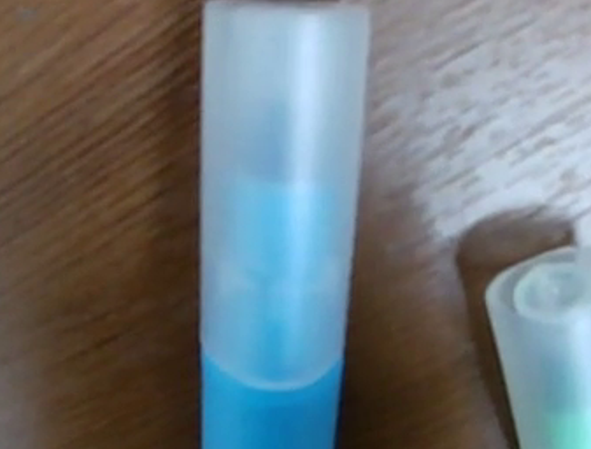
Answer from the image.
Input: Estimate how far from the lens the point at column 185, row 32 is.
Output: The depth is 7.1 centimetres.
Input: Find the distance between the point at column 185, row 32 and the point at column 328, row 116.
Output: Roughly 2.0 centimetres in a straight line.
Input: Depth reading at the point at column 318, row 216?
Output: Roughly 6.4 centimetres.
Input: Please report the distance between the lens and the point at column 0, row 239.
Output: Its depth is about 7.7 centimetres.
